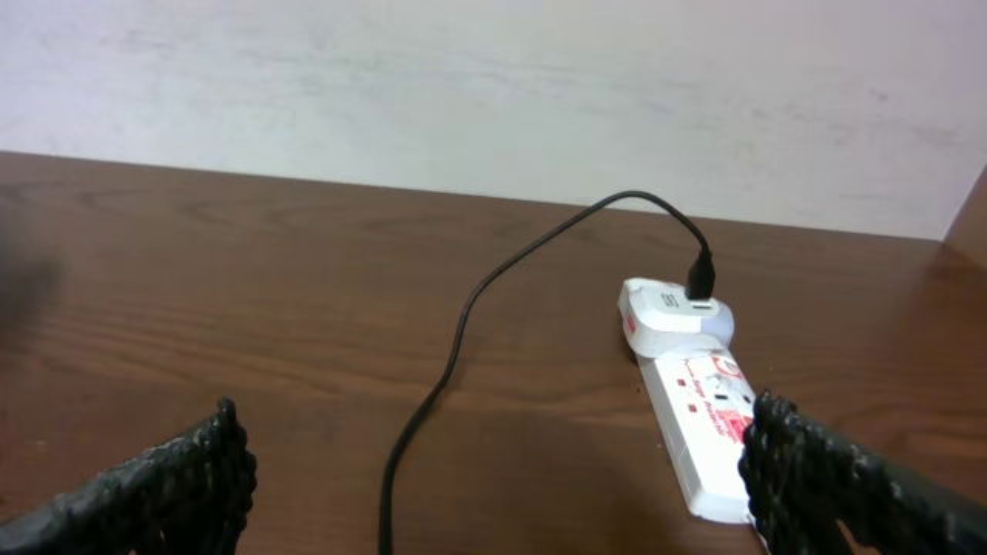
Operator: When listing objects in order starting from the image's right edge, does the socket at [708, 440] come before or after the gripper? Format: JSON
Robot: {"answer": "before"}
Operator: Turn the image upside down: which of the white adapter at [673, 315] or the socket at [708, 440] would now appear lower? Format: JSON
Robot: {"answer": "the white adapter"}
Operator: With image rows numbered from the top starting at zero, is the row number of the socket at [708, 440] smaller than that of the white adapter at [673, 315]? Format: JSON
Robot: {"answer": "no"}
